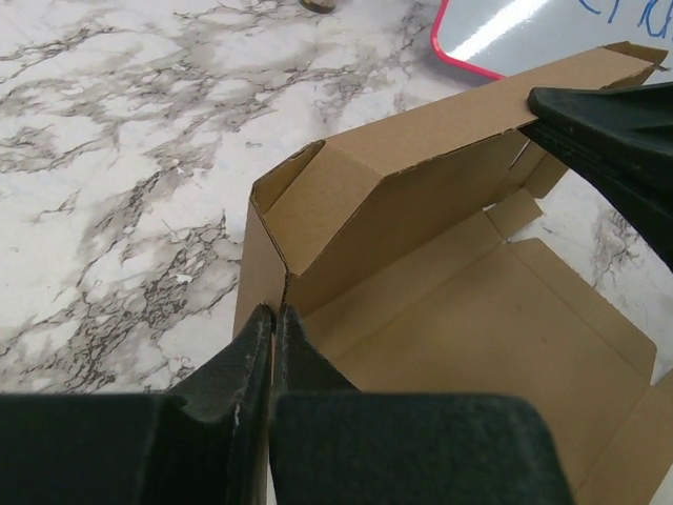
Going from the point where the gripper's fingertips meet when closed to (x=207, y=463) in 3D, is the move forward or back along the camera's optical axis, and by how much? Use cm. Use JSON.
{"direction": "back", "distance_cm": 10.0}

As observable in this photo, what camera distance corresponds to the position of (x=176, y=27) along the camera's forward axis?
0.398 meters

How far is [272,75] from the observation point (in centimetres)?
39.8

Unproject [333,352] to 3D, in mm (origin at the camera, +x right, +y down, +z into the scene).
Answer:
(-2, 57, 257)

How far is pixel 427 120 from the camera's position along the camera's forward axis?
170mm

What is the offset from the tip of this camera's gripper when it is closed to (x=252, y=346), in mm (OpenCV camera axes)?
(0, 1, -44)

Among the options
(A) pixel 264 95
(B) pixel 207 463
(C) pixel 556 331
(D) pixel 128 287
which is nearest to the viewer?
(B) pixel 207 463

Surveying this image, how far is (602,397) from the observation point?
29.3 cm

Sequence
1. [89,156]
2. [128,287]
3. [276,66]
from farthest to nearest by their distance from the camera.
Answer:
[276,66], [89,156], [128,287]

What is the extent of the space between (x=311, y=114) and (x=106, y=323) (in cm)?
23.7

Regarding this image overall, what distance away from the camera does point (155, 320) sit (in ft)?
0.780

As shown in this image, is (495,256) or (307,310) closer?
(307,310)

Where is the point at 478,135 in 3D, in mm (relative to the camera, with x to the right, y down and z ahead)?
(50, -42, 167)

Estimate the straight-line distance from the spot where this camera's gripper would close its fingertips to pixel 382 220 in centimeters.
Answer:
10.5

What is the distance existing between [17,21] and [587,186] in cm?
50.7

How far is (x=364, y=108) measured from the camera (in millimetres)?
406

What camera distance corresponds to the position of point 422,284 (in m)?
0.303

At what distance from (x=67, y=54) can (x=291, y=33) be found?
20.6 cm

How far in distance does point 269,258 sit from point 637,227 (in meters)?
0.135

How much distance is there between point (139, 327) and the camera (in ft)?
0.763

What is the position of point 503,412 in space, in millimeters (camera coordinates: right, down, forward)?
(12, 12, 35)

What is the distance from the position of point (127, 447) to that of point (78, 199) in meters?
0.280

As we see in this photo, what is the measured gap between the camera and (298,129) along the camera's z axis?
1.192 feet

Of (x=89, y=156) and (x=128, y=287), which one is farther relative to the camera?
(x=89, y=156)

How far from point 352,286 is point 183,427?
24.2cm

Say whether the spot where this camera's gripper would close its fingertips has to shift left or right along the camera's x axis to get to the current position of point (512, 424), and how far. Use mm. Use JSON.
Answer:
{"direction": "right", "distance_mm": 33}
